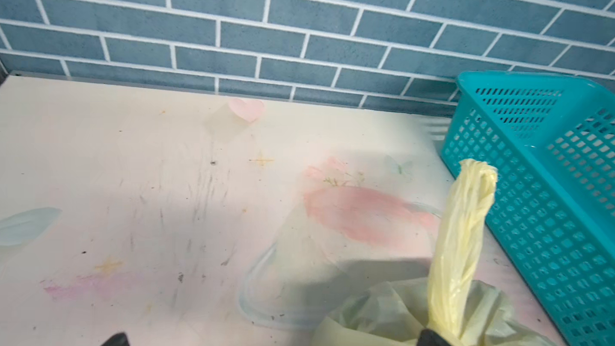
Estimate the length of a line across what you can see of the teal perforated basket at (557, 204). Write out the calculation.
Actual size ≈ 34.8 cm
Opposite edges: (567, 76), (567, 342)
Size in the image = 342 - 76 = 266 px
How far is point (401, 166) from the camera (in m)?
0.408
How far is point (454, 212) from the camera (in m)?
0.230
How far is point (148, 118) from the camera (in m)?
0.373
